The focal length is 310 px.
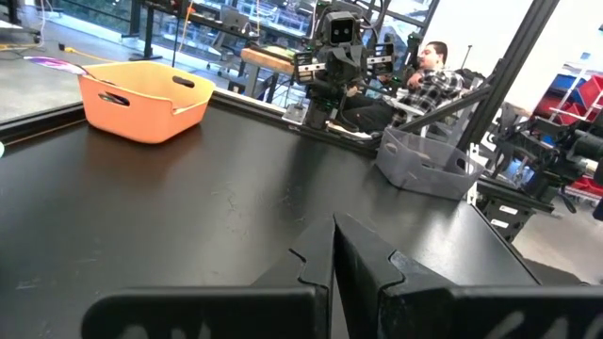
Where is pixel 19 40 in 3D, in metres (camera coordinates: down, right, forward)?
(-1.459, -3.134, 3.331)

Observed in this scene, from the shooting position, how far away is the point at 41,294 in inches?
8.61

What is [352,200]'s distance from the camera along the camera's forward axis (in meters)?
0.504

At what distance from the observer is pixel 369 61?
564 mm

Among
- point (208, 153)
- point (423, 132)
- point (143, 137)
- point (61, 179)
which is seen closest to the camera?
point (61, 179)

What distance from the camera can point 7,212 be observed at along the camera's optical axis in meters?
0.274

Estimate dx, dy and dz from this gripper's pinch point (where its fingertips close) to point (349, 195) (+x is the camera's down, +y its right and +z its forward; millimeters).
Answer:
(19, 65, 404)

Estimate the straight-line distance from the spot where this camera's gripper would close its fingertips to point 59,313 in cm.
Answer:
22.3

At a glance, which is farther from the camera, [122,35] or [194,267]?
[122,35]

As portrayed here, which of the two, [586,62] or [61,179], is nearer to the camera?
[61,179]

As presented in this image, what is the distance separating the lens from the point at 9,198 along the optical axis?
0.949 ft

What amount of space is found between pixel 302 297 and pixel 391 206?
1.677ft

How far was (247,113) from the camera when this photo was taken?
29.05 inches

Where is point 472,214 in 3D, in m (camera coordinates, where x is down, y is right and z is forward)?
(0.082, 0.332, 0.600)

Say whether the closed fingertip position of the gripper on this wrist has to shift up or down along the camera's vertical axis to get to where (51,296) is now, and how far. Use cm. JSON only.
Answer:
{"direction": "down", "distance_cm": 7.1}

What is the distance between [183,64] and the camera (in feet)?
13.930

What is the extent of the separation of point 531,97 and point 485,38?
1.064m

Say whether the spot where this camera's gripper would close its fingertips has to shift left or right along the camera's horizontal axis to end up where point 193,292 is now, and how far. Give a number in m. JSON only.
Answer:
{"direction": "left", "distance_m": 0.023}

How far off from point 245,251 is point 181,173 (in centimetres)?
16.7

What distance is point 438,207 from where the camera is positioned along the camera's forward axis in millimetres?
578

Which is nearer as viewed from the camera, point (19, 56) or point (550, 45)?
point (19, 56)

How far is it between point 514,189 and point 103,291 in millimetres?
893

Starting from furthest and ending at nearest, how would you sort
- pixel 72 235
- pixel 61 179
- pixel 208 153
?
pixel 208 153 → pixel 61 179 → pixel 72 235

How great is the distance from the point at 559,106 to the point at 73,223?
15.712 ft

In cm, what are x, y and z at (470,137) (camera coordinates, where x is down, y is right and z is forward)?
(-8.4, 39.2, 71.6)

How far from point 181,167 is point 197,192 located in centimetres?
6.8

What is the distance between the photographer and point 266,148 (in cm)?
58.8
